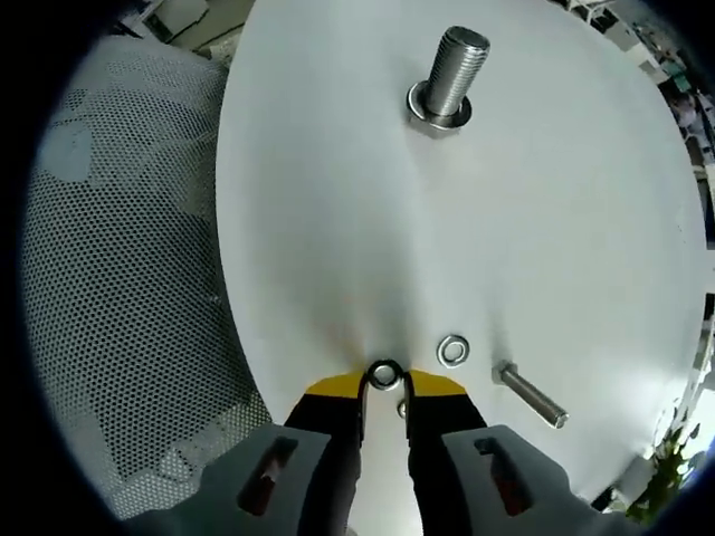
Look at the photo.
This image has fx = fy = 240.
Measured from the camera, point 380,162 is 12 centimeters away.
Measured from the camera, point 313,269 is 12 centimeters away.
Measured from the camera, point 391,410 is 12 centimeters away.
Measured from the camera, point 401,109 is 12 centimeters away.
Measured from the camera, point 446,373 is 12 centimeters away.
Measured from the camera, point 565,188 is 12 centimeters away.
